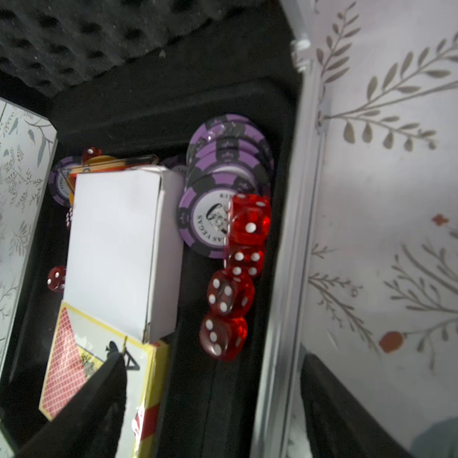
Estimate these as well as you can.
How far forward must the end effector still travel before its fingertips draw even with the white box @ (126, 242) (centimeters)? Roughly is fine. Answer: 5 cm more.
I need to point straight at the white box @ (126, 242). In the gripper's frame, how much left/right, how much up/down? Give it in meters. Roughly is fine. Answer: It's 0.05 m to the left and 0.02 m up.
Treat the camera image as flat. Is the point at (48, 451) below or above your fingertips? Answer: In the camera image, the point at (48, 451) is below the fingertips.
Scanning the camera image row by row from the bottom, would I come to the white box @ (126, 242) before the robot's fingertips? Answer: No.
